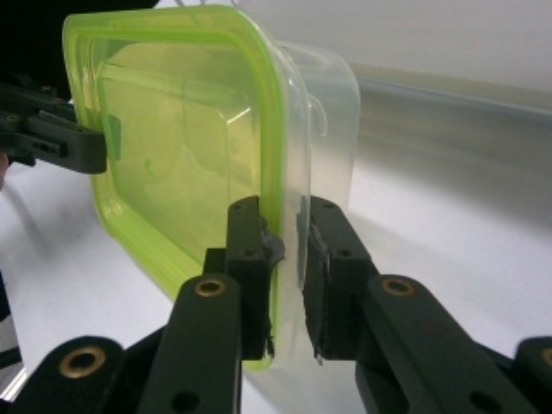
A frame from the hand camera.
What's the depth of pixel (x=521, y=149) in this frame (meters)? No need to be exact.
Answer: 0.16 m
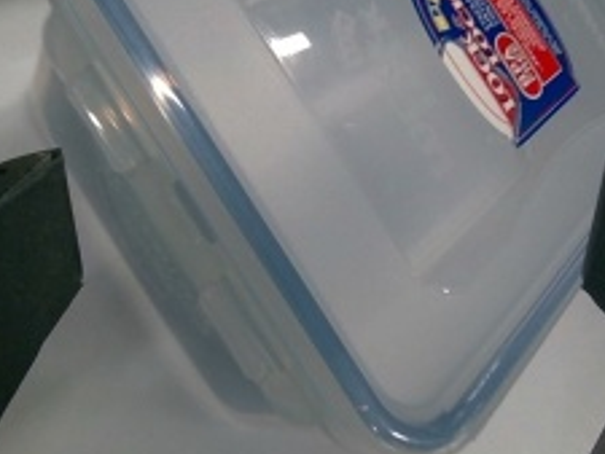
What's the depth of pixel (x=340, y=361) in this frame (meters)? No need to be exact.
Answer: 0.10 m
